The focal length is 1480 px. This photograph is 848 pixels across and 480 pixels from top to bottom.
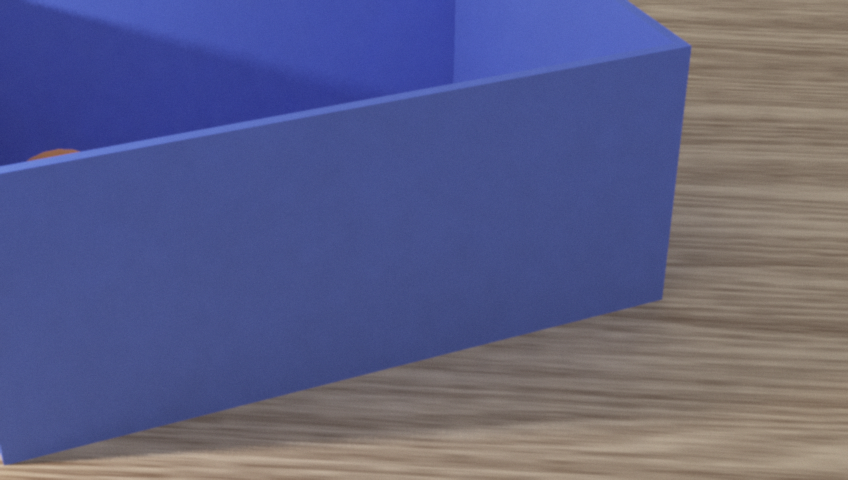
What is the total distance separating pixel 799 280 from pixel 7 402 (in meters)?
0.49

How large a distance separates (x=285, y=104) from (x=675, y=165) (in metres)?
0.33

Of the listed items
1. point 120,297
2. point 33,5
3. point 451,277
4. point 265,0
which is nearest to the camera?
point 120,297

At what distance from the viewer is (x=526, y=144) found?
0.81 meters

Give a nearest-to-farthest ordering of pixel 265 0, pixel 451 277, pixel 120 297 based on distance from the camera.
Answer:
pixel 120 297 < pixel 451 277 < pixel 265 0

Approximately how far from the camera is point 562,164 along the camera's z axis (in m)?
0.83

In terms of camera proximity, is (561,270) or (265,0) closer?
(561,270)

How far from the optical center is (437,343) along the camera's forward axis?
85.6cm

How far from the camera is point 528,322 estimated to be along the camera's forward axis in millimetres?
877

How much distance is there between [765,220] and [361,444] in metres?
0.35

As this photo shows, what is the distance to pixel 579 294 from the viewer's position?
0.88 metres

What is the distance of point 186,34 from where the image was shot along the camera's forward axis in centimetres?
101.9

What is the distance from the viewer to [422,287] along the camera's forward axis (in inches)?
32.71

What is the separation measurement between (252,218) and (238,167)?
0.104ft

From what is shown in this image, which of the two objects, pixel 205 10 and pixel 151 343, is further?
pixel 205 10

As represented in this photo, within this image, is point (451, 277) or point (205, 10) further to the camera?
point (205, 10)

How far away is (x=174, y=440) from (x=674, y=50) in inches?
13.63

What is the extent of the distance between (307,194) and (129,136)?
312mm

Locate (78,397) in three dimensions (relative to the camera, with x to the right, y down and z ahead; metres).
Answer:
(-0.180, 0.082, 0.772)

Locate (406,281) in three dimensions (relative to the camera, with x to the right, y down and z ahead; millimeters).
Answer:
(-10, 23, 824)

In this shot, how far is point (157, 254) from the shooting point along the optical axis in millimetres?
749

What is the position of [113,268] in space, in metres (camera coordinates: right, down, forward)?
(-0.155, 0.014, 0.743)

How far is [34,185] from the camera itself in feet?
2.31
